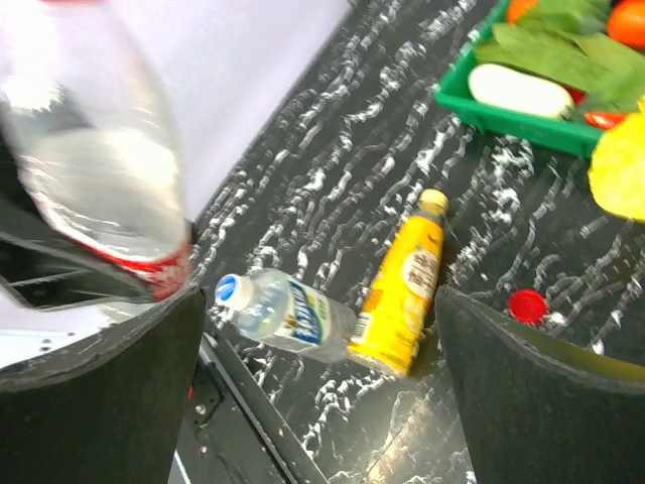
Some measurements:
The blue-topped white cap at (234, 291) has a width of 3.5 cm.
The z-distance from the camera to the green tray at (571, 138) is 39.9 cm.
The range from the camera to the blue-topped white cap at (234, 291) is 35.3 cm.
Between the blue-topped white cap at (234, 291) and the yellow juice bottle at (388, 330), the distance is 16.0 cm.
